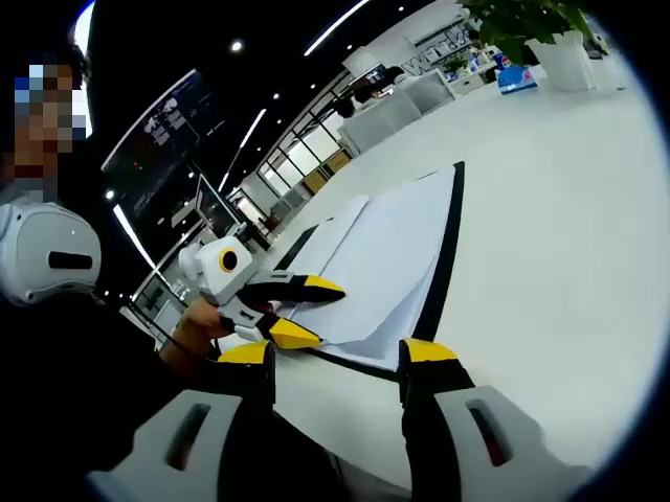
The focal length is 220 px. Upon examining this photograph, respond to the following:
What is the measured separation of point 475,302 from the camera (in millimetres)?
125

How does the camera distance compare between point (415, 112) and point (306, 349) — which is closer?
point (306, 349)

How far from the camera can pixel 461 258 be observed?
0.539ft

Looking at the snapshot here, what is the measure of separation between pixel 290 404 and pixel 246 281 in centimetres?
15.4

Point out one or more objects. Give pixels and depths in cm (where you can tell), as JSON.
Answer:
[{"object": "black binding strip", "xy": [451, 234], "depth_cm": 19.3}, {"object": "plant", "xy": [543, 43]}]

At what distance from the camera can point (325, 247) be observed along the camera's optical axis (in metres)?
0.404

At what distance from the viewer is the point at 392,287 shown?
0.652 ft

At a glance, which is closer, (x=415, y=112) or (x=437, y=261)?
(x=437, y=261)

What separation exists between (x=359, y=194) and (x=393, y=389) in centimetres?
48.6

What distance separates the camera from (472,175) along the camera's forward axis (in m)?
0.240

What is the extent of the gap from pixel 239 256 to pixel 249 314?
65 mm

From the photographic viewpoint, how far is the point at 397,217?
29.8 cm

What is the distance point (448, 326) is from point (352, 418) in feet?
0.305

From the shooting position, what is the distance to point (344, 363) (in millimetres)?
170

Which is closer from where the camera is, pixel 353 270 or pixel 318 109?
pixel 353 270

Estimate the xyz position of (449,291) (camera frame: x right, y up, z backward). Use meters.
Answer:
(0.087, -0.033, -0.151)

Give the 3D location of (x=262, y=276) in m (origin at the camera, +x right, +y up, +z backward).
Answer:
(-0.094, -0.037, -0.270)

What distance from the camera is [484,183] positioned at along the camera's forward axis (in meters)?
0.210
